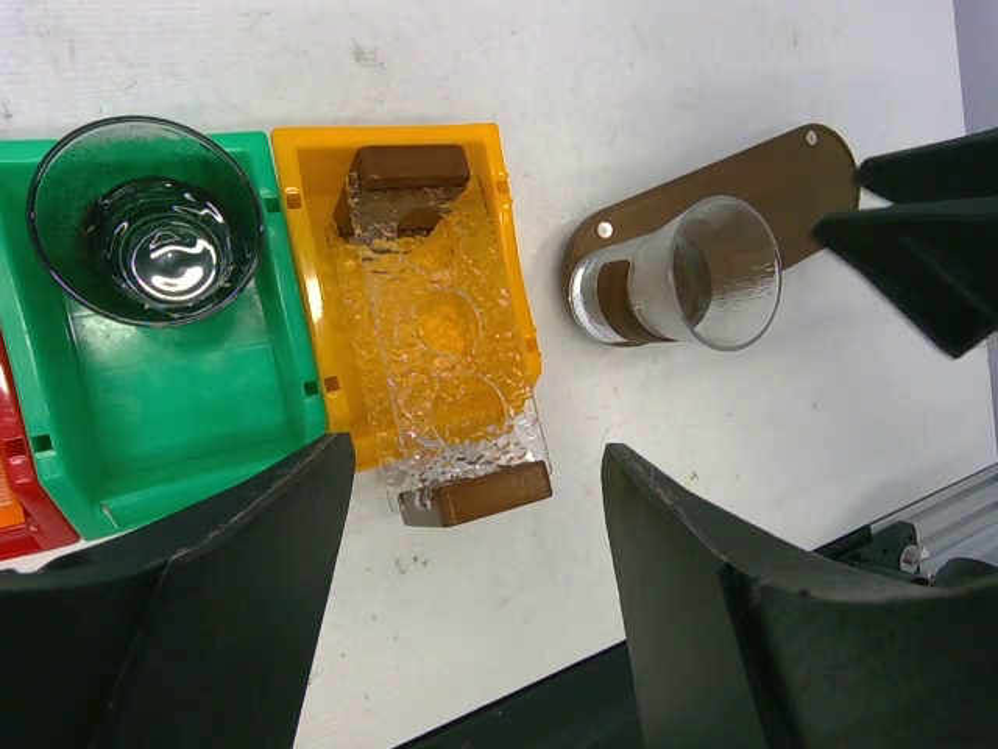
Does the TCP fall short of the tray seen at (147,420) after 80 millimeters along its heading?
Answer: Yes.
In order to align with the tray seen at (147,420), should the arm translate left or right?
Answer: Left.
